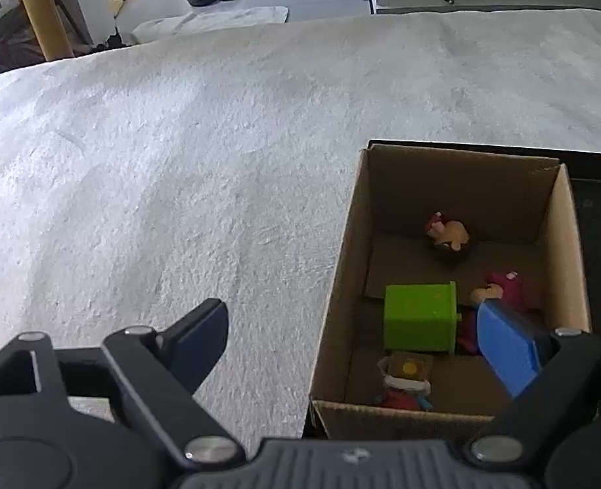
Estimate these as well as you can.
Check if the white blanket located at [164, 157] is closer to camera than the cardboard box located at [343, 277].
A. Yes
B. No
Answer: B. No
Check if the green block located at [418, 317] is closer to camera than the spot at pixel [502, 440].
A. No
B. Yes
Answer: A. No
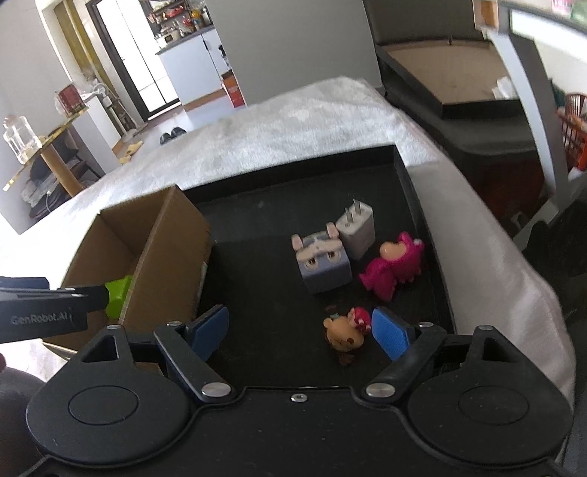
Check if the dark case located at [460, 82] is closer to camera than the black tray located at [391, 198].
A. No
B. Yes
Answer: A. No
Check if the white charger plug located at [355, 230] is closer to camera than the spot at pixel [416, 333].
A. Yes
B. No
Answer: B. No
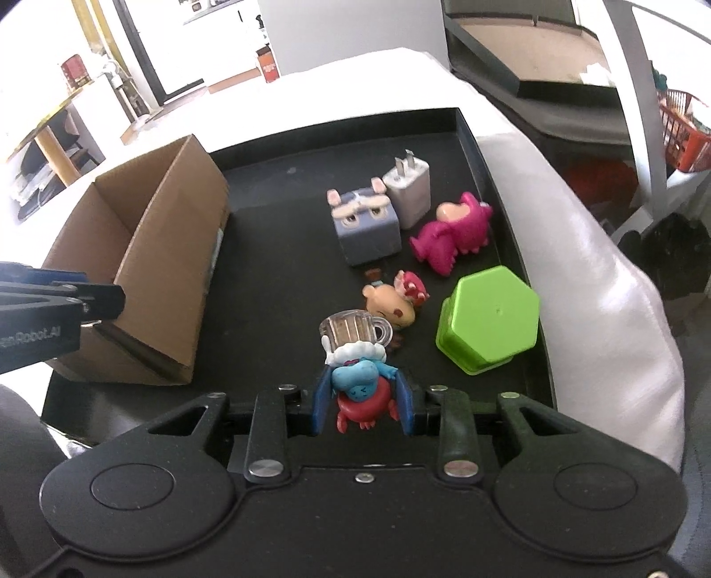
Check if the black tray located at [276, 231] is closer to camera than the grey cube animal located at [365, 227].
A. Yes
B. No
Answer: B. No
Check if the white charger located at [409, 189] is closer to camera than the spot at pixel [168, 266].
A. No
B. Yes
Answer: A. No
